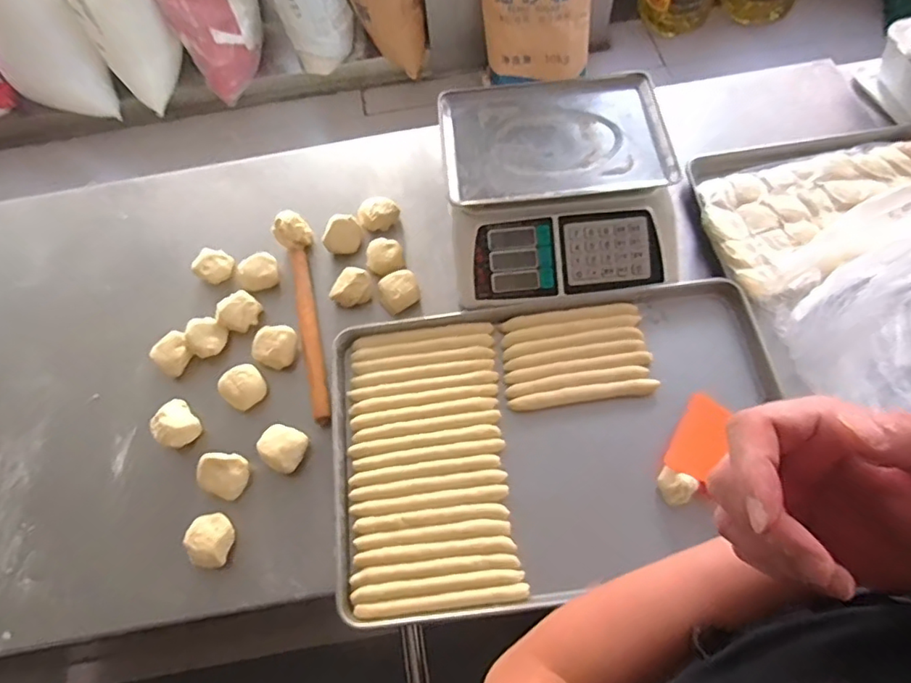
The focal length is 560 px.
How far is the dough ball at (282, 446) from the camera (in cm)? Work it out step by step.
Opposite edges: (261, 435), (302, 460)
True span ≈ 6.5 cm
Span in pixels = √((302 − 261)² + (460 − 435)²) = 48 px
Depth = focal length × true span ÷ span in pixels = 560 × 6.5 ÷ 48 = 75.8 cm
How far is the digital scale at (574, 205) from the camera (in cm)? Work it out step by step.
Opposite edges: (447, 200), (681, 175)
True span ≈ 36.9 cm
Span in pixels = √((681 − 447)² + (200 − 175)²) = 235 px
Depth = focal length × true span ÷ span in pixels = 560 × 36.9 ÷ 235 = 87.9 cm
